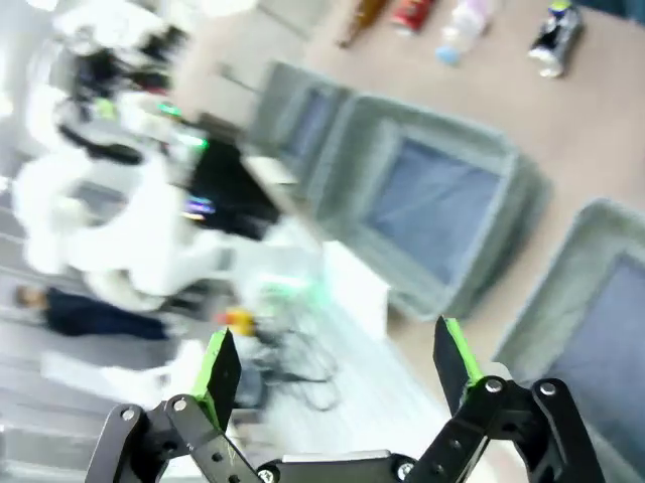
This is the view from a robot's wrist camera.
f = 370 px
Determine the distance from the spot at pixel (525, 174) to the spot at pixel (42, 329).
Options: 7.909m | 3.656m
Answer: 3.656m
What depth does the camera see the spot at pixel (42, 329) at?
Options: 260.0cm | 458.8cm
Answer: 260.0cm
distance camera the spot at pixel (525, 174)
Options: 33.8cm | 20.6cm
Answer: 33.8cm
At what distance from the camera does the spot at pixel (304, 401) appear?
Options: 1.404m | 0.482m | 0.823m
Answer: 0.823m
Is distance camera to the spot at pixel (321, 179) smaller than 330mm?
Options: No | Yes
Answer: No
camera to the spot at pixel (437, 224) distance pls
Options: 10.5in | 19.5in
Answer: 19.5in
